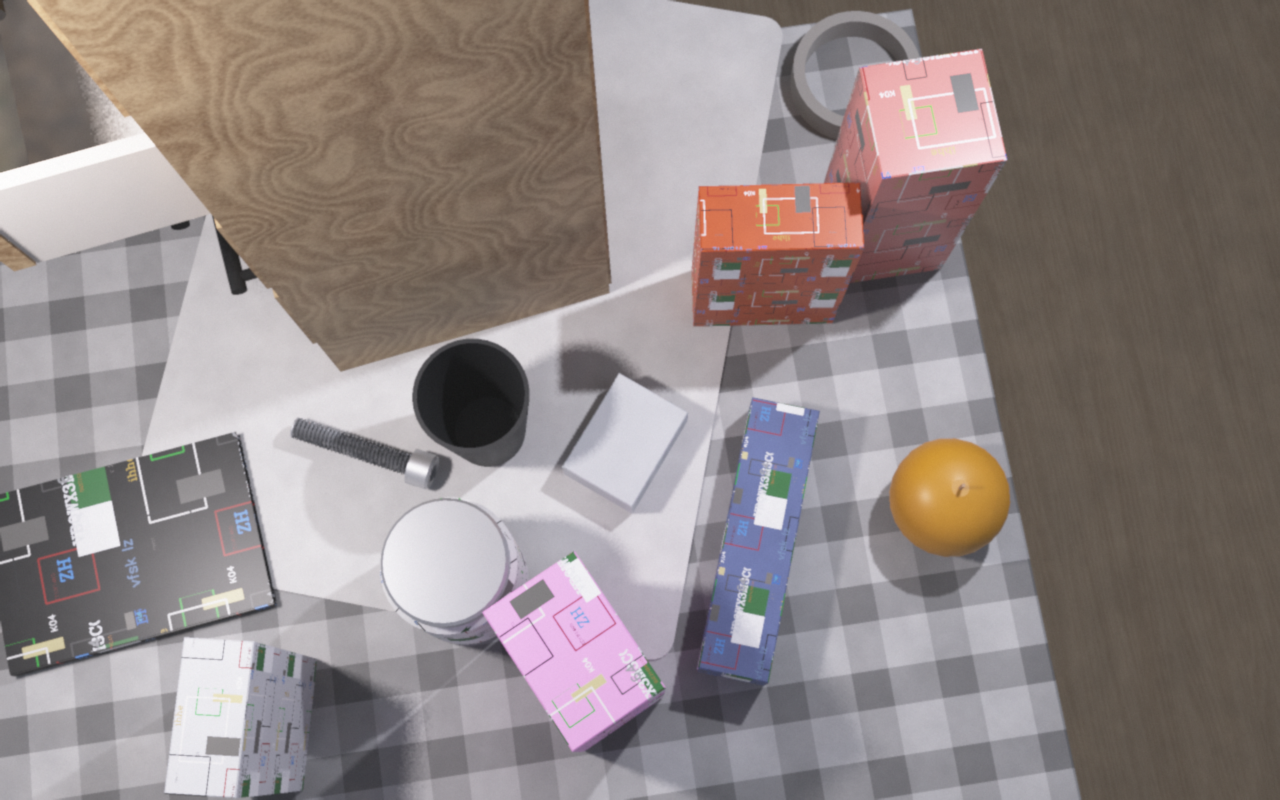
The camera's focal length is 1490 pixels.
Input: From where this photo was taken, how far away is point 297,137? I need it in centimeters. Number only.
Output: 69.0
Input: Kindly provide the distance between the book at pixel 129,554 and point 477,444. I need it in centimeters. Number only.
Output: 24.6
Input: Tell me the distance from the viewpoint to the box at pixel 575,653. I need it in centimeters. Number only.
Output: 85.7
Input: how far between point 422,793 and point 118,128
I need it in centimeters. Number only.
Output: 46.7
Input: How much distance separates the camera from the book at pixel 129,554? I need it in centimeters. Number only.
Output: 101.2
Input: Depth order question: does point 413,476 come after point 629,705 going away from the camera?
Output: yep
